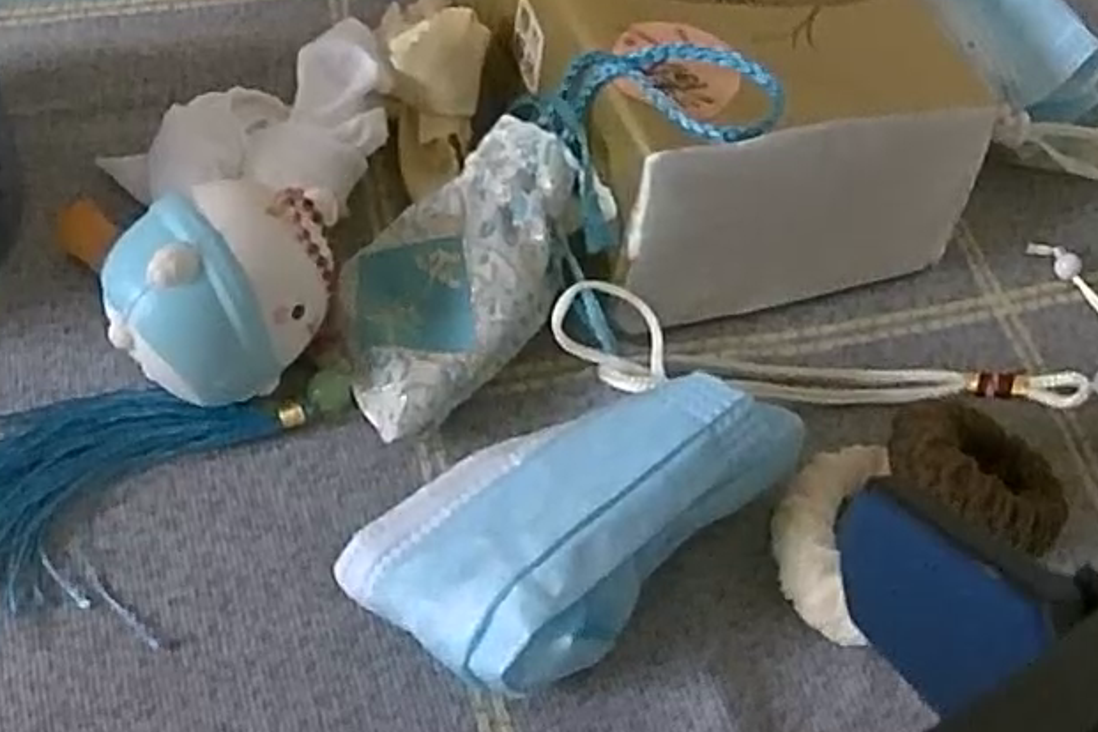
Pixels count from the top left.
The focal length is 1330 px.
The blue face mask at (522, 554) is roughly 3.8 centimetres across.
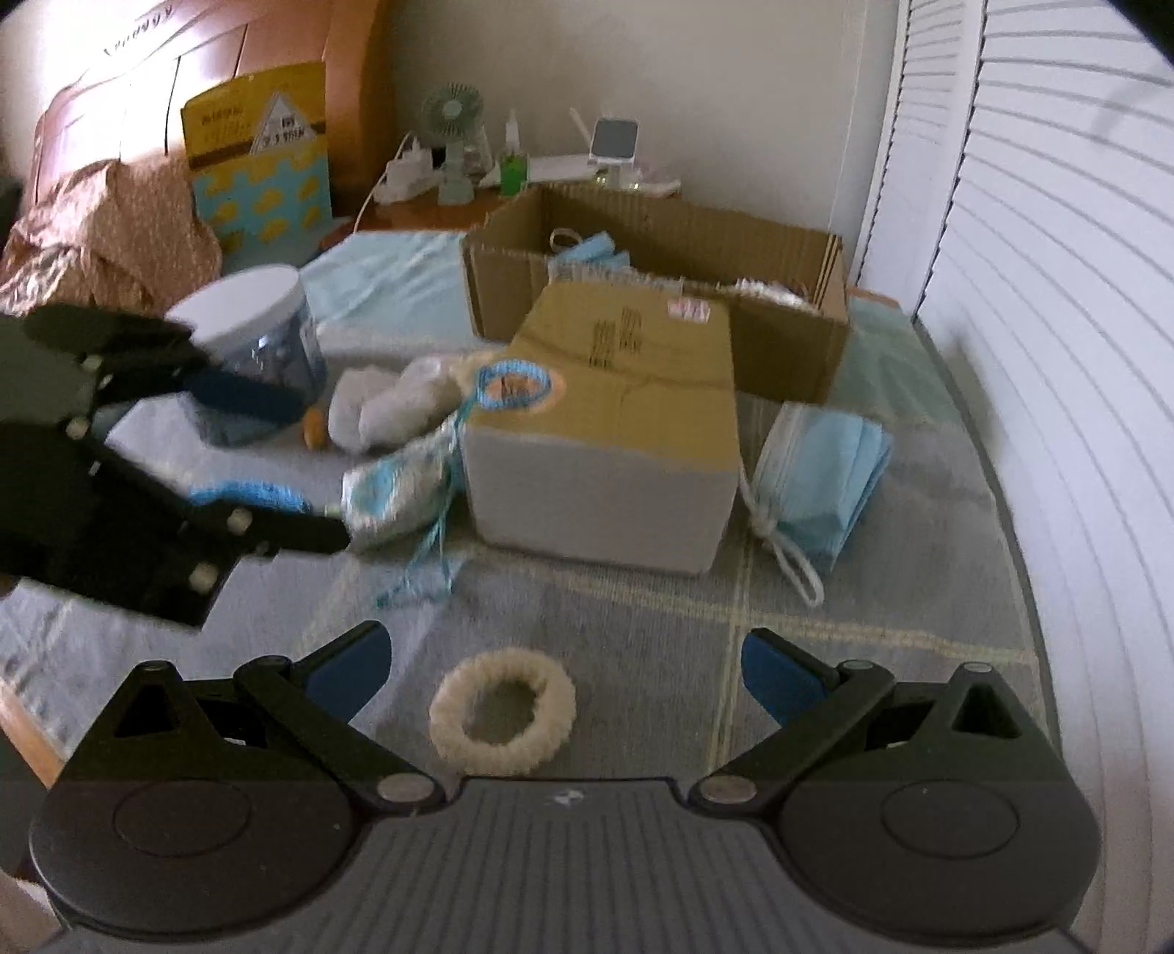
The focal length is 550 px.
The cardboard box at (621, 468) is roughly 7.7 centimetres across.
